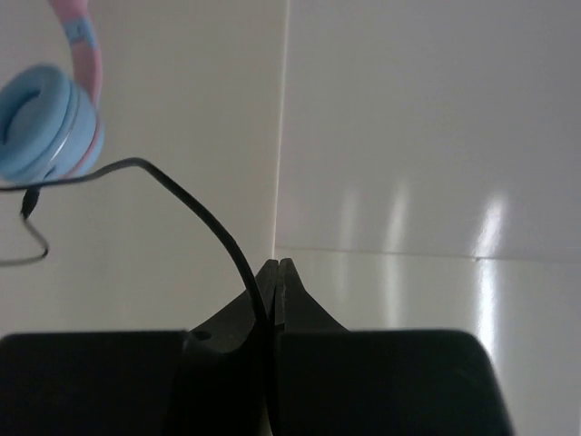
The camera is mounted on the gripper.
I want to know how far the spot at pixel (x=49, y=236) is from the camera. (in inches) 21.5 inches from the camera.
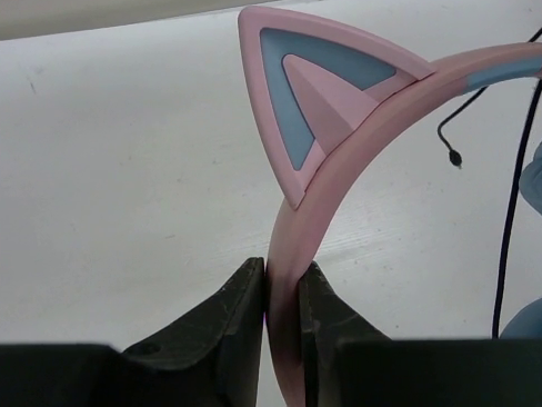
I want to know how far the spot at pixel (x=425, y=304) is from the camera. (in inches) 18.9 inches from the camera.
